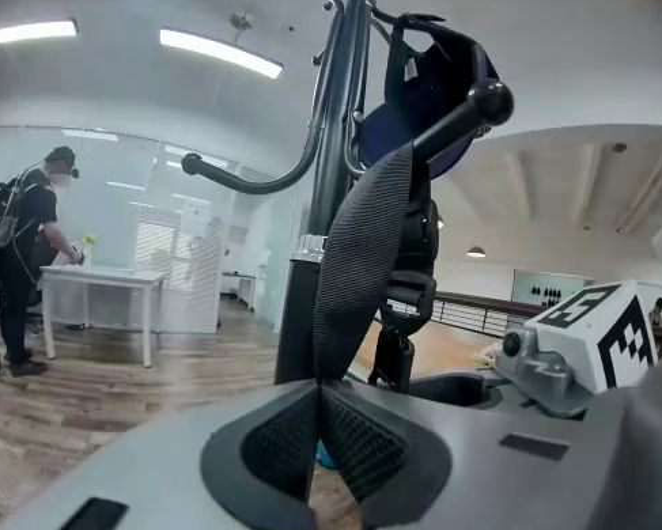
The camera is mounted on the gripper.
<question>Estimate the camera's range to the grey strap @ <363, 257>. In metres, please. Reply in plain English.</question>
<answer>Somewhere near 0.09 metres.</answer>
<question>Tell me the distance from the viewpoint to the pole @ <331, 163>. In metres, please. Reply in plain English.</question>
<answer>About 0.15 metres.</answer>
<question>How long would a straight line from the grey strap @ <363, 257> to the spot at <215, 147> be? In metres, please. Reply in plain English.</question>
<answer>Just about 3.16 metres.</answer>
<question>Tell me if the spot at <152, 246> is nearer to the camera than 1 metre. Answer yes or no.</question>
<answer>No.</answer>
